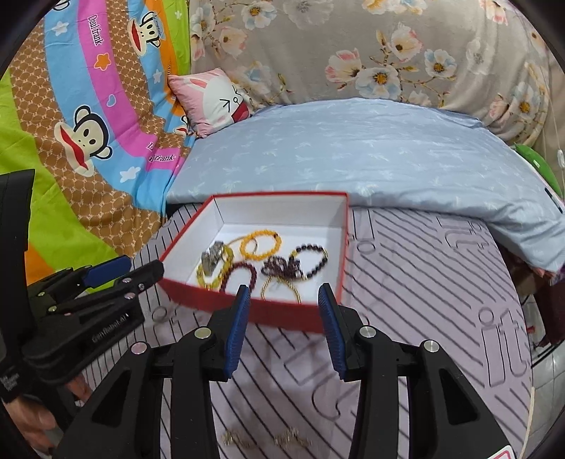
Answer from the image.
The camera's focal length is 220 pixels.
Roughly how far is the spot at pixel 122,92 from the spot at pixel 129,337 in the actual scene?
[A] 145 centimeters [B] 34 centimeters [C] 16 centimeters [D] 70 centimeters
D
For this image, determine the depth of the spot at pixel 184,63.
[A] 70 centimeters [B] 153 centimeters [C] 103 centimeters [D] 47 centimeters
A
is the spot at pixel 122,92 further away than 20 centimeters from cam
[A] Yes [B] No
A
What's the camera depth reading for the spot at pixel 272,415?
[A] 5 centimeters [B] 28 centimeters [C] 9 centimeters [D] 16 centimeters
D
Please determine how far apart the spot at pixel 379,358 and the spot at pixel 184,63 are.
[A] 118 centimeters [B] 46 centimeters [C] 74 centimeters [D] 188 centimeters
A
